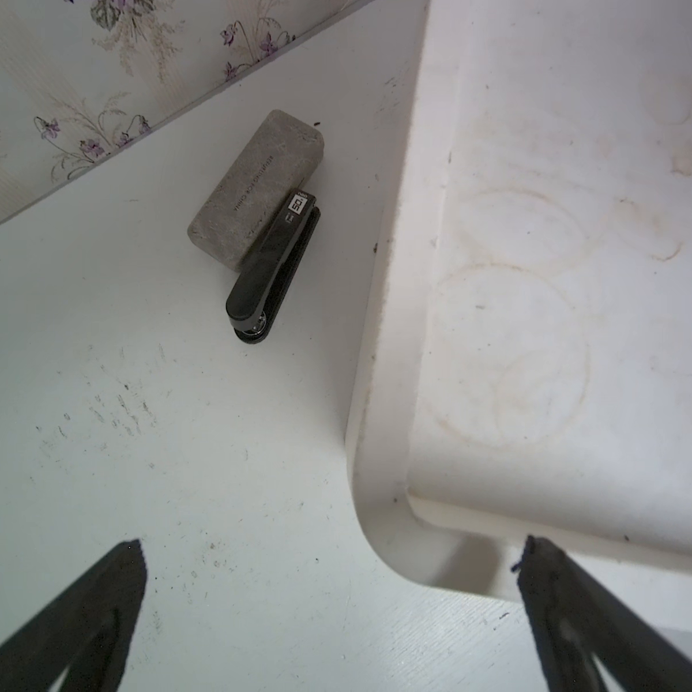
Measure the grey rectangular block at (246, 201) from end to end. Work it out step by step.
Real span ≈ 16.1 cm
Opposite edges: (209, 254), (304, 123)
Span in the image = √((304 - 209)² + (254 - 123)²) = 162 px
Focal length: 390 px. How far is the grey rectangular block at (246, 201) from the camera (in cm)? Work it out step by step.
Depth = focal length × real span / span in the image = 390 × 16.1 / 162 = 38.8 cm
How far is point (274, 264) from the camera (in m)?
0.355
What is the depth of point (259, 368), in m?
0.391
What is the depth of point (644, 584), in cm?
12.5
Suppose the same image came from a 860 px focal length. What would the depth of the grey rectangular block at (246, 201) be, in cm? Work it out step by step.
Depth = focal length × real span / span in the image = 860 × 16.1 / 162 = 85.5 cm
